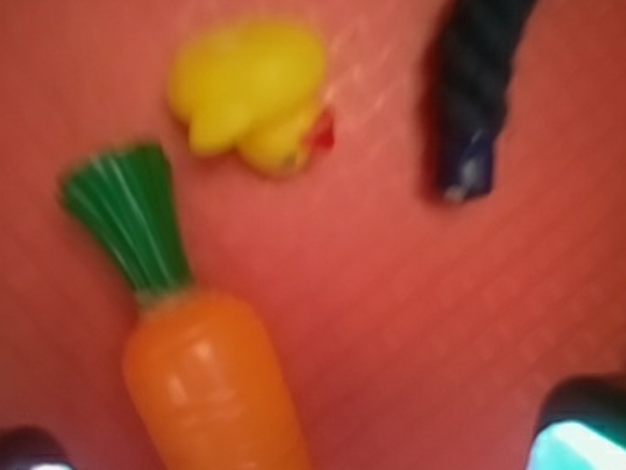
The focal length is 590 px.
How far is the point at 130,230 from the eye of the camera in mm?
118

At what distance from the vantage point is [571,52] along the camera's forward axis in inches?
5.63

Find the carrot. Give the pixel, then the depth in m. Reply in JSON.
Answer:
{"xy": [230, 422], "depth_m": 0.113}

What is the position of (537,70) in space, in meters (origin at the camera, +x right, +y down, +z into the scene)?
(0.055, -0.040, 0.142)

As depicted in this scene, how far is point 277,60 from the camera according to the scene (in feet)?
0.398

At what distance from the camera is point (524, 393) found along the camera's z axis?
0.145m

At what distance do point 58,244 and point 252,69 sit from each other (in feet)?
0.189

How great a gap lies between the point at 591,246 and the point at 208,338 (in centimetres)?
9.6

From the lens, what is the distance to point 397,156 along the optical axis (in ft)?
0.455

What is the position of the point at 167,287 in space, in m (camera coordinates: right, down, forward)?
(-0.029, 0.011, 0.120)

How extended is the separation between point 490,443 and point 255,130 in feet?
0.312

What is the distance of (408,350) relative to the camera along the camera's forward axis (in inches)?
5.56

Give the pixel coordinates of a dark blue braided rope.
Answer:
(517, 9)

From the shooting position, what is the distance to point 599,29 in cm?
14.4

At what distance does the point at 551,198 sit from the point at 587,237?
0.045ft

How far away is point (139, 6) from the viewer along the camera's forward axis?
5.16 inches
